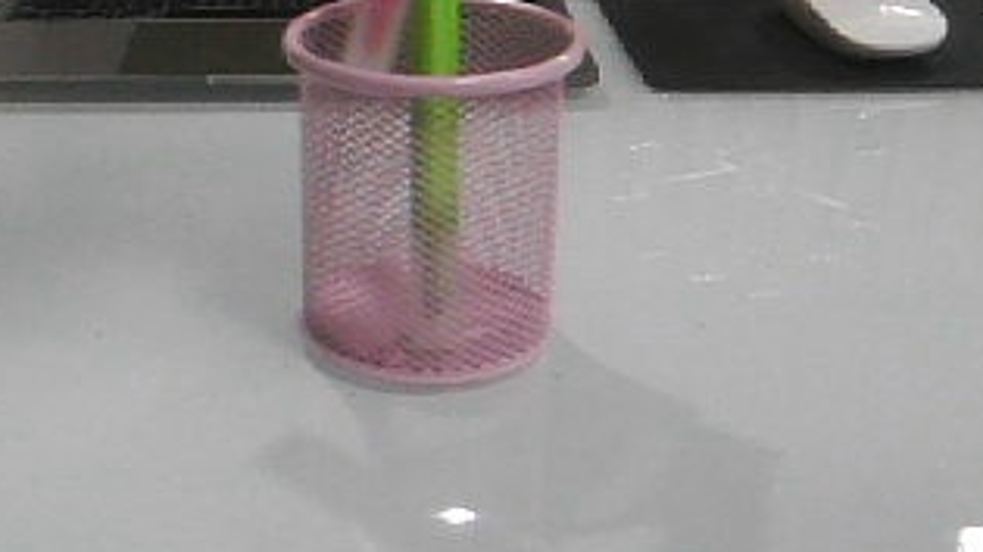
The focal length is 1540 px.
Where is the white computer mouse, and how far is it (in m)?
(875, 17), 0.731 m
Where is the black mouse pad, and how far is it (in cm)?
(812, 32), 74.1 cm
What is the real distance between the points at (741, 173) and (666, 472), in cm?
23.0
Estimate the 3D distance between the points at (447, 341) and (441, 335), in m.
0.003
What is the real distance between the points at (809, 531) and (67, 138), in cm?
37.5
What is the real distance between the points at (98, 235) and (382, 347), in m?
0.16
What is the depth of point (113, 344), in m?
0.50
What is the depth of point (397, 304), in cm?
45.0
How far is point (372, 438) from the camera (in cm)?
44.4
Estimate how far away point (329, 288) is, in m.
0.47
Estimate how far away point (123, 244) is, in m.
0.56
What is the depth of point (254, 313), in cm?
51.6
